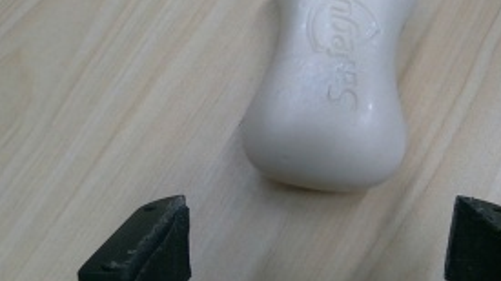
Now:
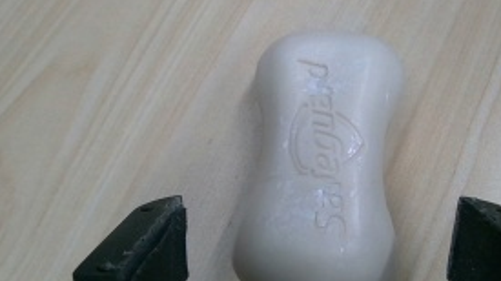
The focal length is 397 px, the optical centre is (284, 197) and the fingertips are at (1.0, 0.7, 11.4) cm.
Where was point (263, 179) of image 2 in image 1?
[279, 58]
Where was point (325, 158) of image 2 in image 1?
[341, 40]
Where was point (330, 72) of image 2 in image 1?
out of view
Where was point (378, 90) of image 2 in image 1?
out of view
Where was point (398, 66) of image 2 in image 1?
out of view
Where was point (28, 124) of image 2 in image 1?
[49, 25]
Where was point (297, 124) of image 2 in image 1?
[316, 9]
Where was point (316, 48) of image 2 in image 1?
out of view
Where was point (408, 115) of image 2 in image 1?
[422, 30]
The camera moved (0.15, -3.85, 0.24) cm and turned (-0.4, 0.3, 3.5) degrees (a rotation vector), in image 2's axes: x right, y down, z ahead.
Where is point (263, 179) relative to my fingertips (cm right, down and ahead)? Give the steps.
In image 1: (279, 58)
Lens distortion: small
With the camera's turn undone = (279, 58) rotated by (0.4, -0.3, -3.5) degrees = (268, 55)
Disparity in y = 55 - 179 = -124 px
Pixels from centre = 55 - 197 = -142 px
Depth = (focal length × move down - pixels from centre × move ahead) / disparity = (397 × (-3.85) - (-142) × 0.24) / (-124) = (-1528.45 - (-34.08)) / (-124) = -1494.37 / (-124) = 12.1 cm
Right of the camera = (x - centre x) × depth / focal length = (263 - 284) × 12.1 / 397 = -0.6 cm
Down from the camera = (y - centre y) × depth / focal length = (179 - 197) × 12.1 / 397 = -0.5 cm
From the fingertips = (right, down, depth) - fingertips = (-0.6, -0.5, 12.1) - (1.0, 0.7, 11.4) = (-1.6, -1.2, 0.7) cm
If I closed now, would that point be between the fingertips? maybe
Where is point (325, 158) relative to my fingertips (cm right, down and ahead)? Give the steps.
In image 1: (341, 40)
Lens distortion: small
With the camera's turn undone = (341, 40) rotated by (0.4, -0.3, -3.5) degrees = (329, 34)
Disparity in y = 34 - 158 = -124 px
Pixels from centre = 34 - 197 = -163 px
Depth = (focal length × move down - pixels from centre × move ahead) / disparity = (397 × (-3.85) - (-163) × 0.24) / (-124) = (-1528.45 - (-39.12)) / (-124) = -1489.33 / (-124) = 12.0 cm
Right of the camera = (x - centre x) × depth / focal length = (325 - 284) × 12.0 / 397 = 1.2 cm
Down from the camera = (y - centre y) × depth / focal length = (158 - 197) × 12.0 / 397 = -1.2 cm
From the fingertips = (right, down, depth) - fingertips = (1.2, -1.2, 12.0) - (1.0, 0.7, 11.4) = (0.2, -1.9, 0.6) cm
If I closed now, would that point be between the fingertips? maybe
